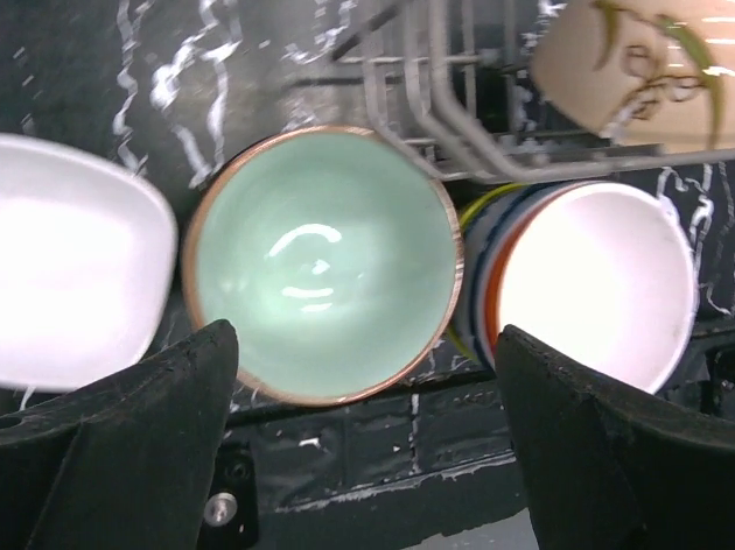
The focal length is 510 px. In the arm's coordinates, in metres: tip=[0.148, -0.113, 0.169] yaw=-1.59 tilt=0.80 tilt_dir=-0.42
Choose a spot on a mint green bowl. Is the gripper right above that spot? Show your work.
Mint green bowl: pixel (321, 253)
Going straight down, the gripper lands at: (287, 280)
Offset right in the picture ≈ 0.018 m
Offset up in the picture ≈ 0.012 m
Picture right, in the arm's axes = (cos(yaw), sin(yaw)) = (cos(-1.59), sin(-1.59)) = (-0.019, -1.000)
Picture up, in the arm's axes = (-sin(yaw), cos(yaw)) = (1.000, -0.019)
Move = offset right × picture right + offset up × picture up = 0.018 × (-0.019, -1.000) + 0.012 × (1.000, -0.019) = (0.012, -0.018) m
New position = tip + move = (0.148, -0.113) + (0.012, -0.018) = (0.160, -0.131) m
Length of the move = √(0.012² + (-0.018)²) = 0.022 m
Lined up (within 0.02 m)? 0.022 ≥ 0.02, so no
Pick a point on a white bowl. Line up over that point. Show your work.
White bowl: pixel (33, 234)
Going straight down, the gripper lands at: (287, 280)
Offset right in the picture ≈ -0.113 m
Offset up in the picture ≈ 0.022 m
Picture right, in the arm's axes = (cos(yaw), sin(yaw)) = (cos(-1.59), sin(-1.59)) = (-0.019, -1.000)
Picture up, in the arm's axes = (-sin(yaw), cos(yaw)) = (1.000, -0.019)
Move = offset right × picture right + offset up × picture up = -0.113 × (-0.019, -1.000) + 0.022 × (1.000, -0.019) = (0.024, 0.113) m
New position = tip + move = (0.148, -0.113) + (0.024, 0.113) = (0.172, 0.000) m
Length of the move = √(0.024² + 0.113²) = 0.116 m
Lined up to begin with (within 0.02 m)? 0.116 ≥ 0.02, so no
